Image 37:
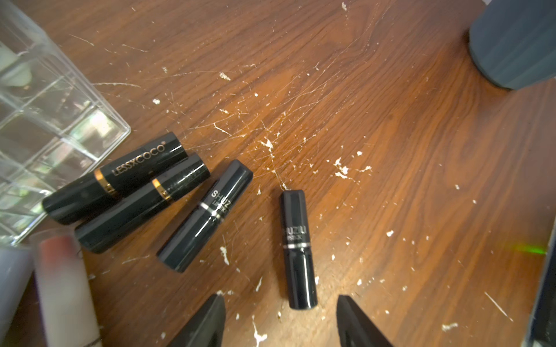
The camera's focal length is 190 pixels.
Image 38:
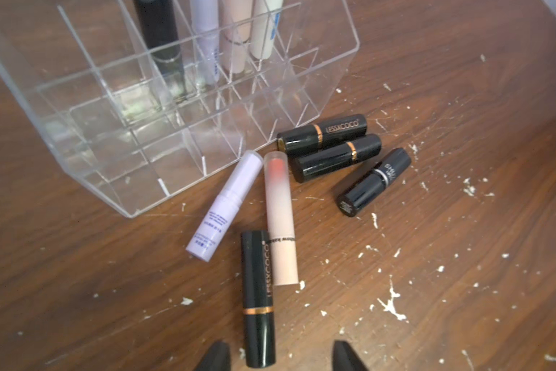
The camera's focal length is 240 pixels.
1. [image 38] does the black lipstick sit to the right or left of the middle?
right
